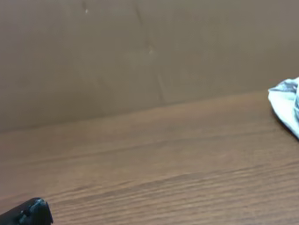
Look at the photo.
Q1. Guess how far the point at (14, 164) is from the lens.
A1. ~585 millimetres

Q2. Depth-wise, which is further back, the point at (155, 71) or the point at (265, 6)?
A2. The point at (155, 71)

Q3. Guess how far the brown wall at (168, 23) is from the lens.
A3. ~559 millimetres

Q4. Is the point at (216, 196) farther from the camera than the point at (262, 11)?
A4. No

